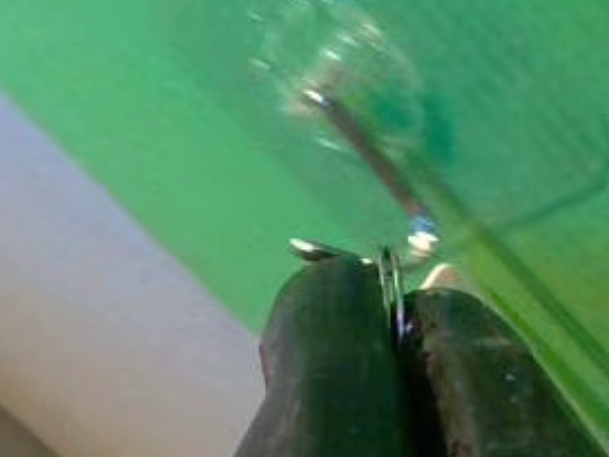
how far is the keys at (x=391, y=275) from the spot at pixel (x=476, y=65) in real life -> 3.1cm
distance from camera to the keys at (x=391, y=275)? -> 11.3cm
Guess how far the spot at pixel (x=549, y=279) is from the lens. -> 10.5cm
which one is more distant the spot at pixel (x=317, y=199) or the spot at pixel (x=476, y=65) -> The spot at pixel (x=317, y=199)
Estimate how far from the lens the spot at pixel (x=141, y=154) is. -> 17.1cm
